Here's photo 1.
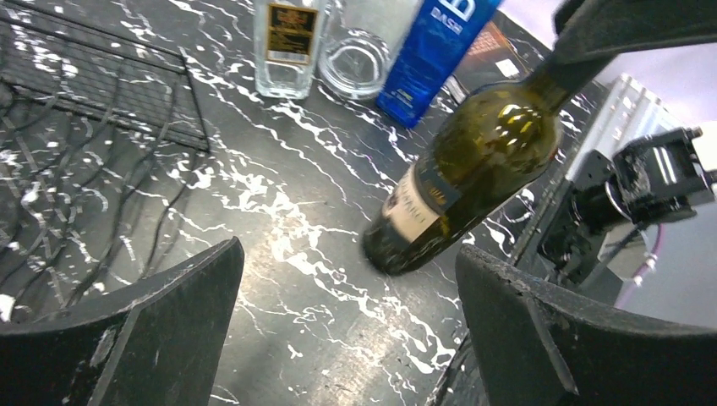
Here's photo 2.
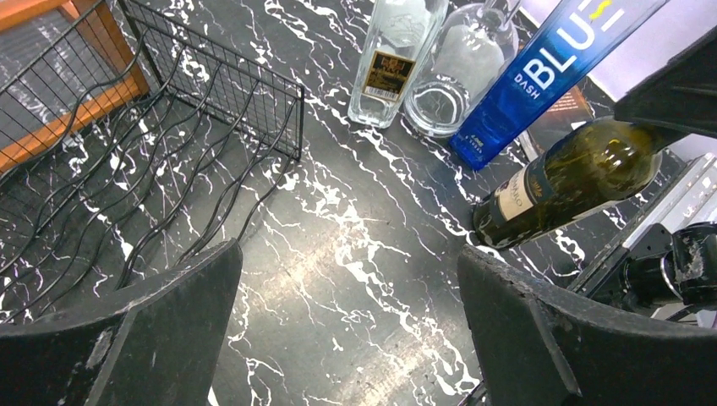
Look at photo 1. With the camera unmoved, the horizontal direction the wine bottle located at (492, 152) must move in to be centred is left.
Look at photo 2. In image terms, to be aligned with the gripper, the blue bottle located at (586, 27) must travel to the left.
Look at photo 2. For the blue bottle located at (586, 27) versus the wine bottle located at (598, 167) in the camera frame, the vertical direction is up.
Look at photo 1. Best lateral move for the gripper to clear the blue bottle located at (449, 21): left.
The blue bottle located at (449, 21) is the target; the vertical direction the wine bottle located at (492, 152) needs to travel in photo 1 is up.
